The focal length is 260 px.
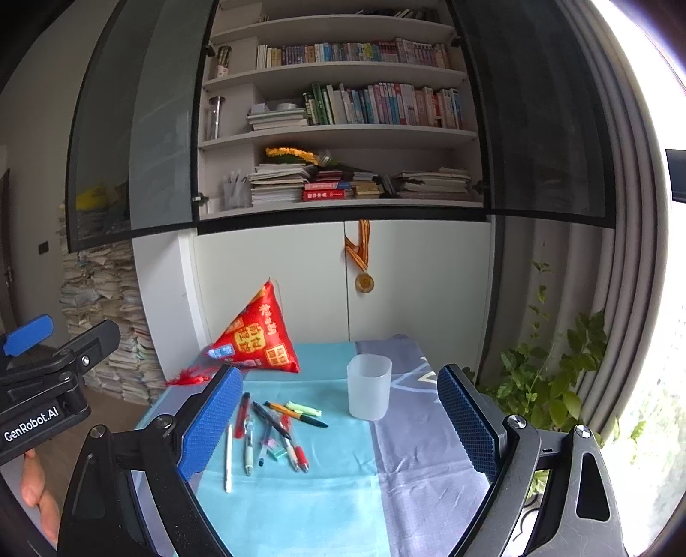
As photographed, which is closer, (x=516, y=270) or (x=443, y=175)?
(x=516, y=270)

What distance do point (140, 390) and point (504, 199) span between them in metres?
1.801

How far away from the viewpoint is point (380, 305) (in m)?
0.871

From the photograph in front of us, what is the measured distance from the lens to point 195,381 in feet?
1.626

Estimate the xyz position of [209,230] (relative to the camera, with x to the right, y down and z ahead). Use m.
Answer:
(-0.446, -0.213, 0.807)

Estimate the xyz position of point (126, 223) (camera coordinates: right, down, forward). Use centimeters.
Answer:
(-85.3, -27.5, 77.0)

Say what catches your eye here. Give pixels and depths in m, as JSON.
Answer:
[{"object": "upright frosted plastic cup", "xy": [369, 388], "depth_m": 0.382}, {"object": "plant", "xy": [552, 378], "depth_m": 0.475}]

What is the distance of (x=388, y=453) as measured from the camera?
33.0 cm

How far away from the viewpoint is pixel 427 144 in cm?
90.4

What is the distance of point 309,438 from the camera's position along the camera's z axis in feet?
1.214

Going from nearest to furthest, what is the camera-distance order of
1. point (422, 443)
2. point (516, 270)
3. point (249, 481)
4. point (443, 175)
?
point (249, 481)
point (422, 443)
point (516, 270)
point (443, 175)

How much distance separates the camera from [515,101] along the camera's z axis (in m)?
0.520

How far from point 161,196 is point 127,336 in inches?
27.79

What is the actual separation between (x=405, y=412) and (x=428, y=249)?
562 millimetres

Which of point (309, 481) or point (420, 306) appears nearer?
point (309, 481)

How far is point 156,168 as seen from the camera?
65.5 centimetres

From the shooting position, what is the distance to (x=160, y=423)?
0.213ft

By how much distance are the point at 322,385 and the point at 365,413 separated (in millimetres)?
129
